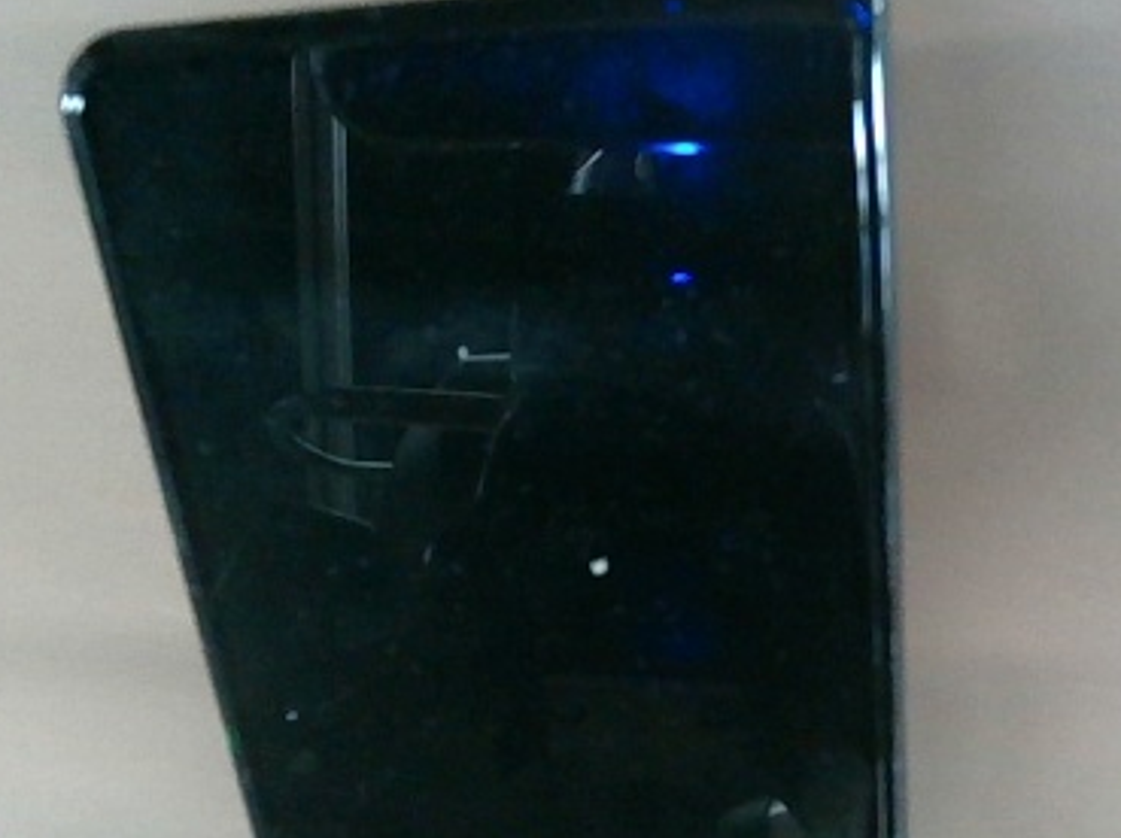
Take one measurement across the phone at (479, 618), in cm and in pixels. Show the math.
Actual span ≈ 7.1 cm
Edge pixels: (202, 625), (892, 608)
Apparent span = √((892 - 202)² + (625 - 608)²) = 690 px
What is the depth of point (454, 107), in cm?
9.9
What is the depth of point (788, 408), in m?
0.107
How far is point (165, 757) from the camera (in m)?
0.197
